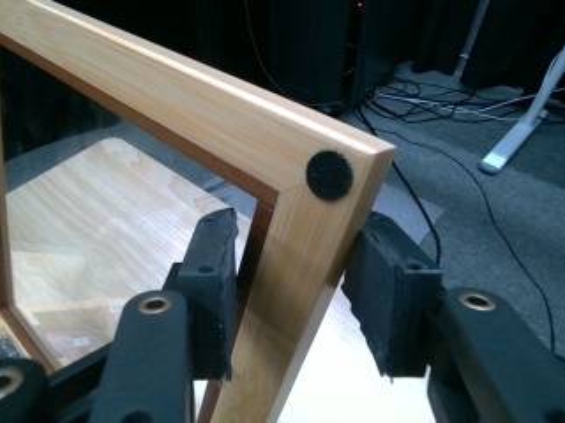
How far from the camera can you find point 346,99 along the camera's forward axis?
1.615 meters

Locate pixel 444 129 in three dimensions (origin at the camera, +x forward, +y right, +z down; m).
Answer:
(1.660, 0.679, -0.347)

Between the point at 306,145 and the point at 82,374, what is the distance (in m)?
0.055

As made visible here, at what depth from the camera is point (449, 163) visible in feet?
4.974

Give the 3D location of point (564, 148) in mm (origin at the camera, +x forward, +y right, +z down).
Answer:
(1572, 1106, -247)

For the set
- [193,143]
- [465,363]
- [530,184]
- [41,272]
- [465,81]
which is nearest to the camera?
[465,363]

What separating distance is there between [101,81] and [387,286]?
3.73 inches

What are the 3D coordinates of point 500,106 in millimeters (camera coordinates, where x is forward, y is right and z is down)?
(1758, 965, -467)

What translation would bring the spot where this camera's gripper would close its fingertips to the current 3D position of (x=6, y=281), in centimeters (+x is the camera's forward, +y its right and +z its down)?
(13.2, -18.7, 4.0)

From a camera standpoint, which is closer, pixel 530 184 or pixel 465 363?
pixel 465 363

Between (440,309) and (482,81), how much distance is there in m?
2.089

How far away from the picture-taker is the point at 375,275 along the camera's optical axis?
0.249 feet

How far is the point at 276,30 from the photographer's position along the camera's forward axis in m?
1.458

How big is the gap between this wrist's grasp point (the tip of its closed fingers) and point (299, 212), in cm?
3.6

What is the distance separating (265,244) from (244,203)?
1.1cm

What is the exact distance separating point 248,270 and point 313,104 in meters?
1.612

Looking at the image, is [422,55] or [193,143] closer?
[193,143]

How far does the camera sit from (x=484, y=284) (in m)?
1.151

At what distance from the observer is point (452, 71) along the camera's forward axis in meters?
1.952

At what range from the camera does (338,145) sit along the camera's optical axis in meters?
0.070

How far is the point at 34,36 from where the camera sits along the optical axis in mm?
132

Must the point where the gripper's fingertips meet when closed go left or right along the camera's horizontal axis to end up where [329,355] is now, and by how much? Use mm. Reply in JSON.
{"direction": "right", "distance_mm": 38}

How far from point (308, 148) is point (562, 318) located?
50.99 inches

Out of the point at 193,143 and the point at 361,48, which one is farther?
the point at 361,48

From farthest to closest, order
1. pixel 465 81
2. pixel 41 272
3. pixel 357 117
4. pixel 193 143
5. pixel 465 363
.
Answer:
pixel 465 81
pixel 357 117
pixel 41 272
pixel 193 143
pixel 465 363

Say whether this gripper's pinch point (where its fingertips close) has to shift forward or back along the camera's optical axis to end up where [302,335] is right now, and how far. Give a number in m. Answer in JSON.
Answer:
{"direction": "back", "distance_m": 0.027}

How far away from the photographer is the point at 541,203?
1.372 metres
